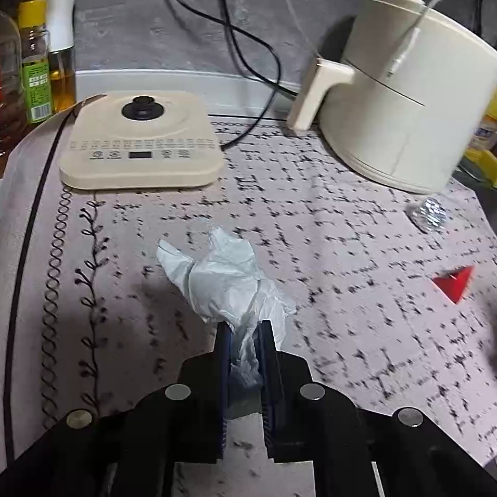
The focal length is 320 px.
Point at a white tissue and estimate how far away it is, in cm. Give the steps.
Pixel: (225, 284)
Opposite edges: (201, 318), (266, 276)
Span in pixels = √((266 - 201)² + (318 - 276)²) = 77 px
Actual span ≈ 3.6 cm
Distance = focal length × actual span / span in pixels = 320 × 3.6 / 77 = 15.0 cm
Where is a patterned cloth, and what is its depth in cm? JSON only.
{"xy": [106, 331], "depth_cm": 20.1}
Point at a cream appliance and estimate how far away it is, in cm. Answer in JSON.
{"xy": [413, 85], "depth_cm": 29.6}
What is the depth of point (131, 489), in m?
0.043
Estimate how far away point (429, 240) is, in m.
0.353
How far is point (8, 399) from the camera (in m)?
0.147
